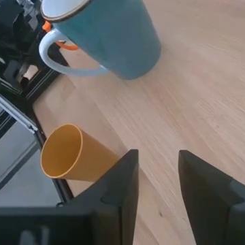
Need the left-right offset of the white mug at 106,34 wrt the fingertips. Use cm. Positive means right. -4.7
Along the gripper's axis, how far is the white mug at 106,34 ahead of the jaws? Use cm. 14.0
